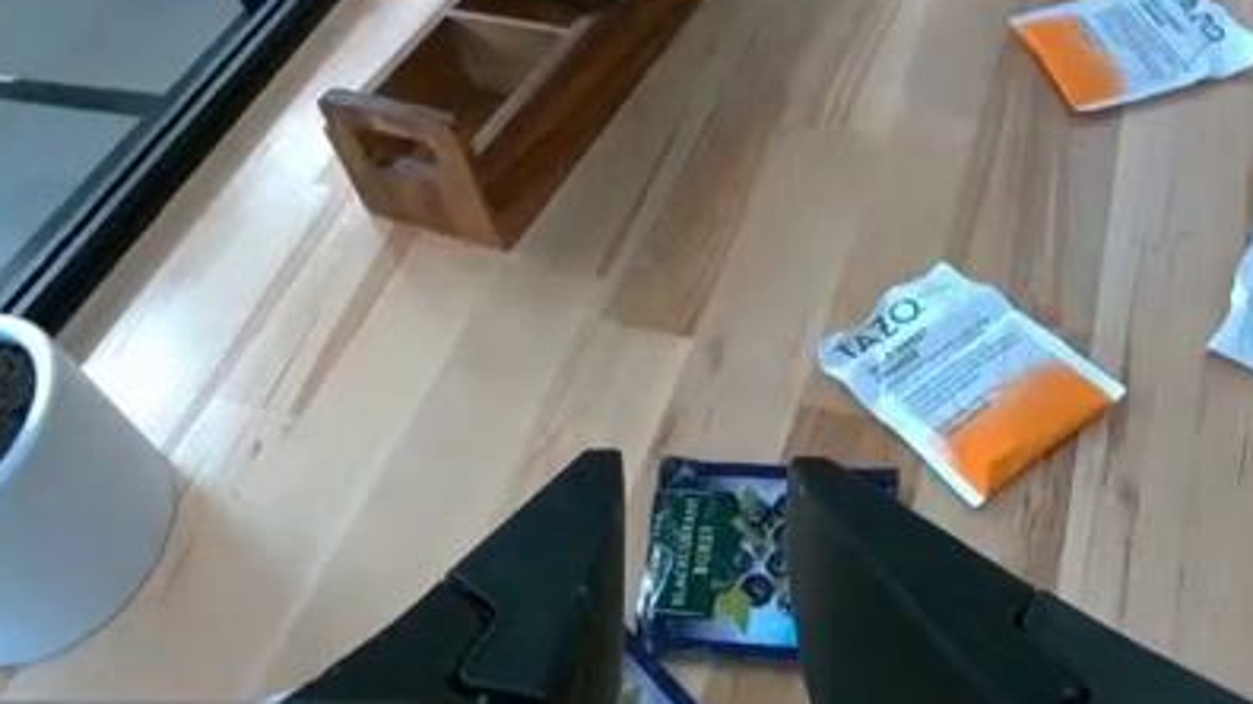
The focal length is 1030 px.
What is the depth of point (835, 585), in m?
0.089
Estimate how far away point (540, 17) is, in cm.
50.3
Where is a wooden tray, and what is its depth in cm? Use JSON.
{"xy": [512, 65], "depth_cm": 45.6}
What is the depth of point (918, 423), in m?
0.331
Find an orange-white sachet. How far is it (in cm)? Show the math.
Position in the image: (978, 385)
Edges: (886, 298), (1050, 448)
Size in the image = √((1050 - 886)² + (448 - 298)²) = 222 px
Actual size ≈ 7.8 cm
Distance from the camera = focal length · actual size / size in the image = 1030 · 7.8 / 222 = 36.2 cm
